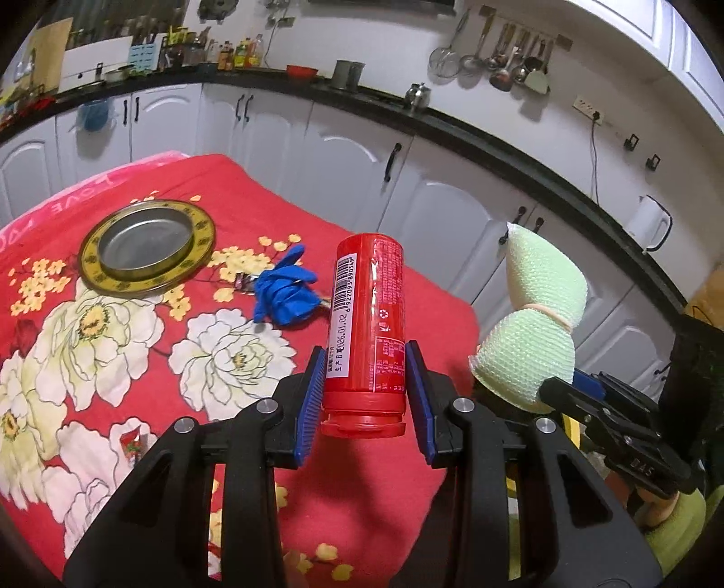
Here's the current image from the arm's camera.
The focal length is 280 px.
[request] What is the distance between the camera and the red flowered cloth at (136,344), in cm?
[reply] 18.5 centimeters or so.
[request] In this image, is the red cylindrical plastic bottle at (368,326) over 7 centimeters away from the camera? Return a boolean.
[reply] True
[request] Distance between the red cylindrical plastic bottle at (368,326) and the crumpled blue glove at (283,294) please
In cm, please.
[reply] My estimate is 16.3 centimeters.
[request] More than 48 centimeters between the camera and the crumpled blue glove at (283,294)? Return a boolean.
[reply] False
[request] Is the spot at pixel (220,231) nearer than 16 centimeters to the camera or not? Return a boolean.
[reply] False
[request] distance the spot at pixel (314,58) and the red flowered cloth at (136,344)
In cm, please.
[reply] Roughly 170.8 centimeters in a straight line.
[request] Say how far the spot at pixel (436,65) is from the spot at pixel (346,192). In cm, please.
[reply] Around 80.4 centimeters.
[request] What's the camera's distance to the spot at pixel (436,65), in cm?
[reply] It's 94.7 centimeters away.
